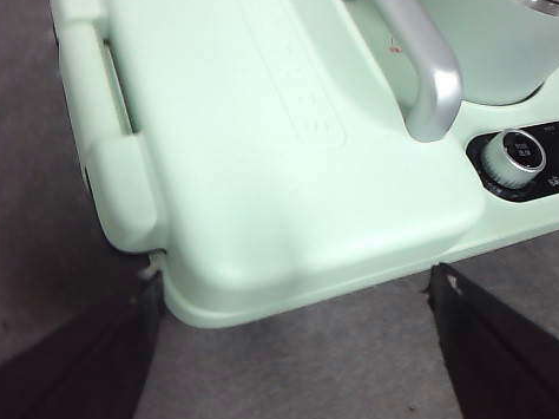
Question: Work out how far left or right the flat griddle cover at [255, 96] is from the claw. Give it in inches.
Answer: Best guess: 0.9 in left.

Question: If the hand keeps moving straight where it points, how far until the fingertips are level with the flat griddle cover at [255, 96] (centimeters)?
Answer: Approx. 16.2 cm.

